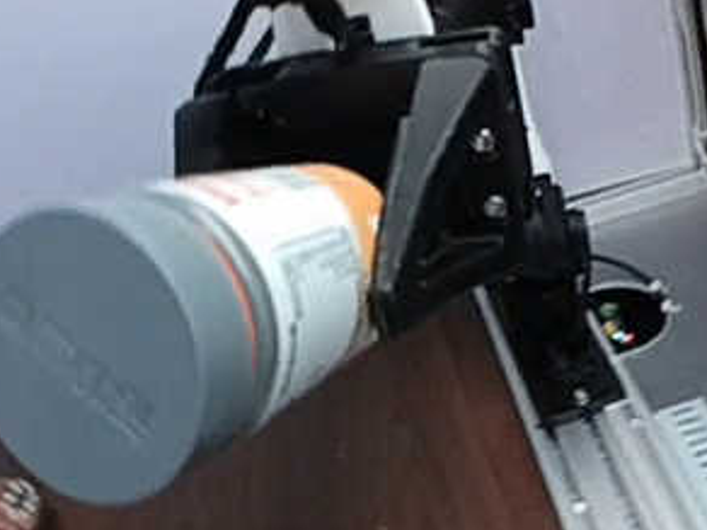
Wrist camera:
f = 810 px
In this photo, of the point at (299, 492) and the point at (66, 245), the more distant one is the point at (299, 492).
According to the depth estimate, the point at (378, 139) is 23.9 cm from the camera.
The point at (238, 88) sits 25.3 cm from the camera.
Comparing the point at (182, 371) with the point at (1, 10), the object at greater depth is the point at (1, 10).
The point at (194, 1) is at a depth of 71.9 cm.
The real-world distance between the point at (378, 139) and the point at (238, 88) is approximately 4.9 cm.
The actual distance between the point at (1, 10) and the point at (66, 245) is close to 68.9 cm.
